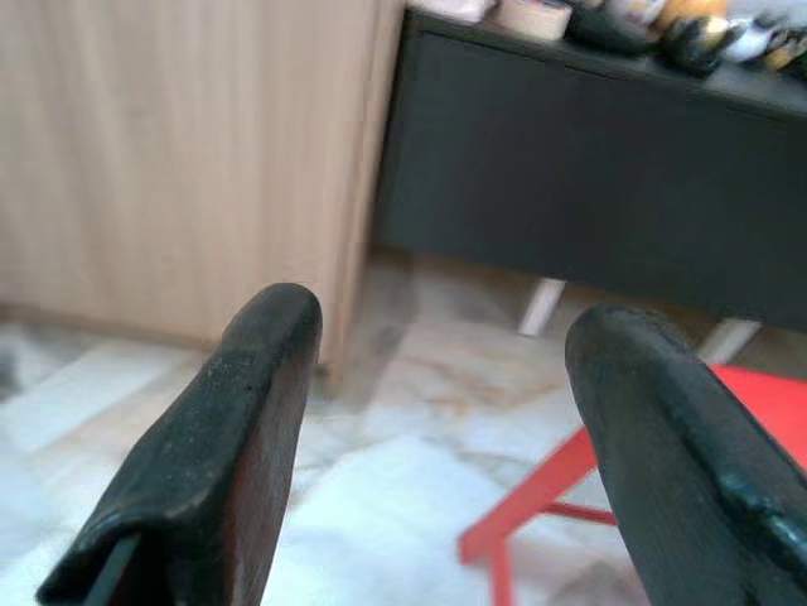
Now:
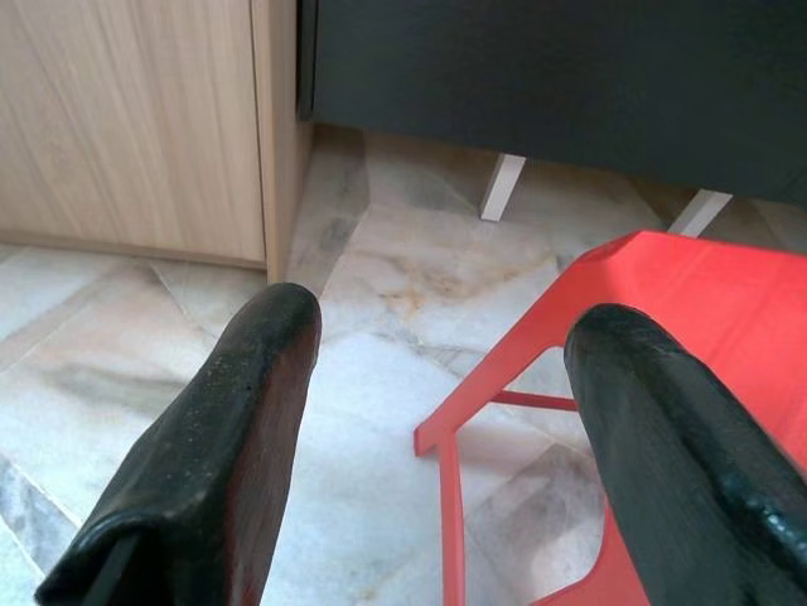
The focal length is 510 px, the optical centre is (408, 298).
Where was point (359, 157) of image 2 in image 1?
[408, 274]
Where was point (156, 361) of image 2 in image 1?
hidden
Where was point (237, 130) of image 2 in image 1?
[325, 250]
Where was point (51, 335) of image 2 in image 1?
[126, 419]
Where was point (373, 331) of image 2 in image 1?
[421, 435]
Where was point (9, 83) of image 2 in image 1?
[148, 206]
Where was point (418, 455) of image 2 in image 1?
[463, 562]
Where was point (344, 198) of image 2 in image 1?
[395, 309]
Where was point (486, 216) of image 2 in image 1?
[523, 331]
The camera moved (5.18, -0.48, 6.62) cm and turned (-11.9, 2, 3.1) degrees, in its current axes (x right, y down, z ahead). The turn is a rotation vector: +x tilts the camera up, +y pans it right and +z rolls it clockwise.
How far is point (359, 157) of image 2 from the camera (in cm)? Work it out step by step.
Match in image 1: (408, 274)
Lens distortion: small
With the camera's turn undone = (408, 274) rotated by (11.9, -2, -3.1) degrees = (386, 166)
Shift in x = 386 − 359 = 27 px
Pixels from centre = 386 − 408 = -22 px
Depth = (focal length × move right − pixels from centre × move ahead) / shift = (510 × 5.18 − (-22) × 6.62) / 27 = (2641.8 − (-145.64)) / 27 = 2787.44 / 27 = 103.2 cm
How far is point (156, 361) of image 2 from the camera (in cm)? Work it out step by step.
Match in image 1: hidden, so can't triangulate
Estimated depth ≈ 69.8 cm
